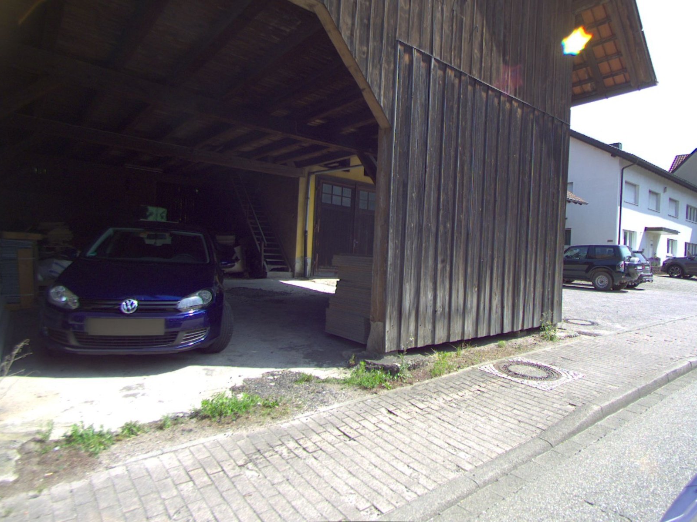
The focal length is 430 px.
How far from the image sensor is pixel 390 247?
16.2ft

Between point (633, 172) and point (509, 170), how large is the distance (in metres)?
24.7

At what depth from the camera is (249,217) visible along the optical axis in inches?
654

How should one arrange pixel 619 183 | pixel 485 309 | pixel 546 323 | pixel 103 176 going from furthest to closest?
pixel 619 183
pixel 103 176
pixel 546 323
pixel 485 309

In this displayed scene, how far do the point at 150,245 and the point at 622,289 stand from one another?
17.8 metres

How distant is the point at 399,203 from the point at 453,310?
1.63m

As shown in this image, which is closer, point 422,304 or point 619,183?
point 422,304

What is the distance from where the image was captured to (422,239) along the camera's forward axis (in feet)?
17.3

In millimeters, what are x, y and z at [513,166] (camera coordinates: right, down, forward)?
(2492, -1374, 6397)

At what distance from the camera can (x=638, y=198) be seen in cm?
2662

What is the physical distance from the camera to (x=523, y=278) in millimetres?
6666

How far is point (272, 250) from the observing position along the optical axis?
15.9 meters

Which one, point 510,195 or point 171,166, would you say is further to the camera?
point 171,166

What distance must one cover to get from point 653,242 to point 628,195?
5.28 metres

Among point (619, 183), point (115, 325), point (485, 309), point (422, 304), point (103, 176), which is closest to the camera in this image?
point (115, 325)

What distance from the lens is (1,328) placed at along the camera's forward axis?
14.4 feet

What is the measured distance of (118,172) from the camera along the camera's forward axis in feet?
52.4

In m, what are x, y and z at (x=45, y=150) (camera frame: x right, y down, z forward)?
(-10.28, -3.63, 15.11)

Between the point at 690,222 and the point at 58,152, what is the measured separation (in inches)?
1593

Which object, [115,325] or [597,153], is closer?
[115,325]

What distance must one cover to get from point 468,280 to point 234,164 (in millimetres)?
9455

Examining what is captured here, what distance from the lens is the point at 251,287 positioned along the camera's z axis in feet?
36.9

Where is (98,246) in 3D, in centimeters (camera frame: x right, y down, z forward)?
(-300, -17, 534)
